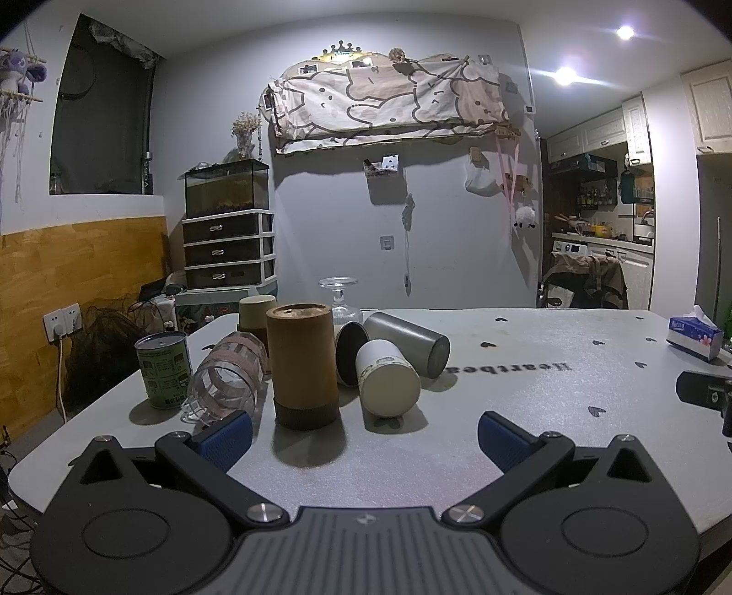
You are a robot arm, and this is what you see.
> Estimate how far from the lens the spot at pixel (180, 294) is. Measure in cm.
119.6 cm.
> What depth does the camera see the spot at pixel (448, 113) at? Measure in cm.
113.8 cm.
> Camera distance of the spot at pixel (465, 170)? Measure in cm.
123.9 cm.
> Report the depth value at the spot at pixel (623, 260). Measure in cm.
193.7 cm.
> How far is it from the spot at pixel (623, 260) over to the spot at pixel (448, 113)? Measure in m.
1.791 m.
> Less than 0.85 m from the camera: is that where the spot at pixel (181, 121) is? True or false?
False.
